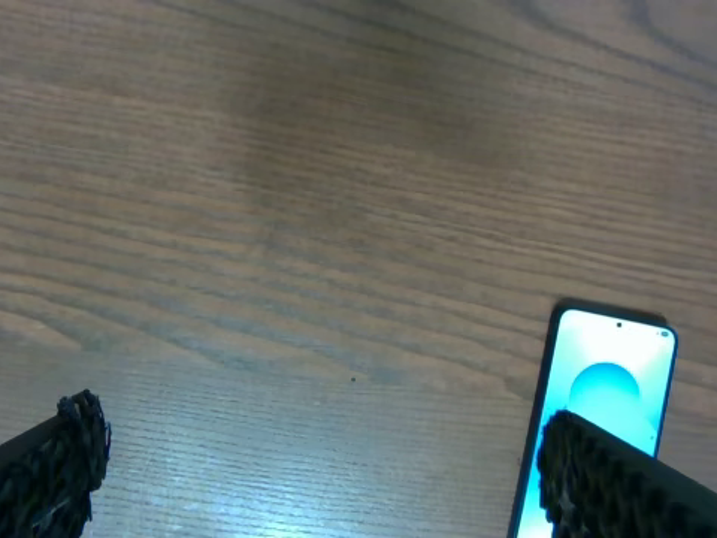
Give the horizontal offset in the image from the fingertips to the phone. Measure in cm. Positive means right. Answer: 16.7
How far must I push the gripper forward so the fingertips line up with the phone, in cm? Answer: 16.2
